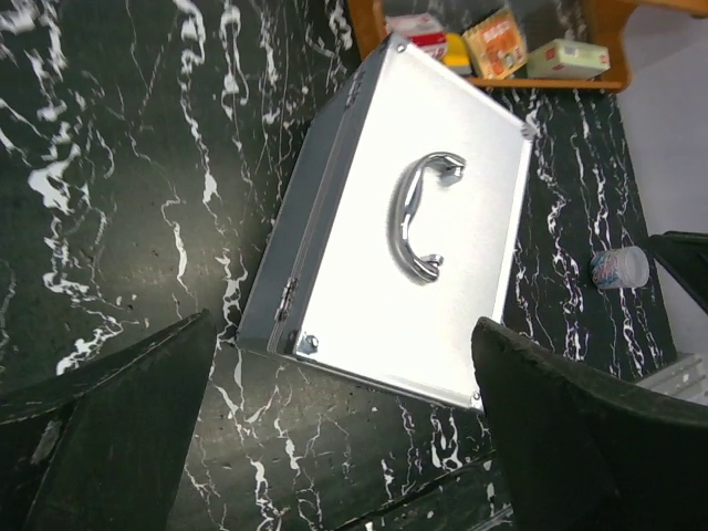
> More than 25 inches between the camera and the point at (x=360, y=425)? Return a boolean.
false
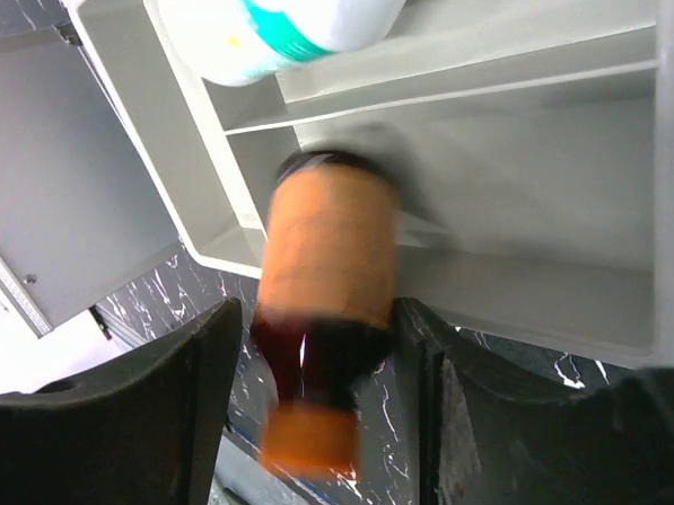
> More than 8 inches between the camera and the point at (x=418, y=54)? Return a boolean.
false
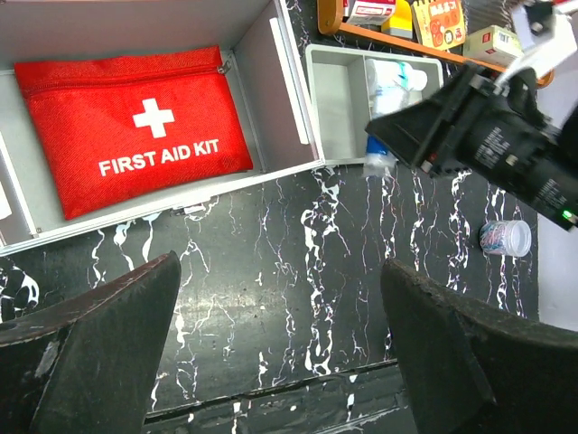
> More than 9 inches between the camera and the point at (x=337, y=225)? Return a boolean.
true
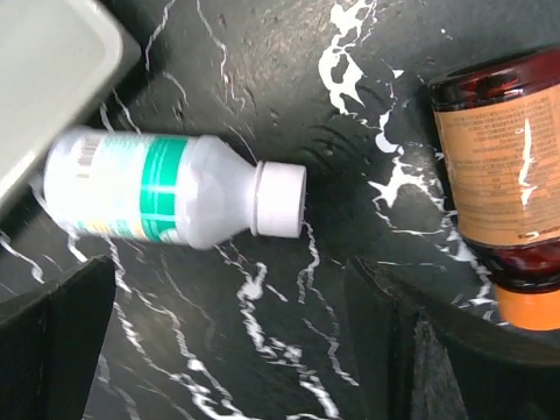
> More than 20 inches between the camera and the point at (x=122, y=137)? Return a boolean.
false
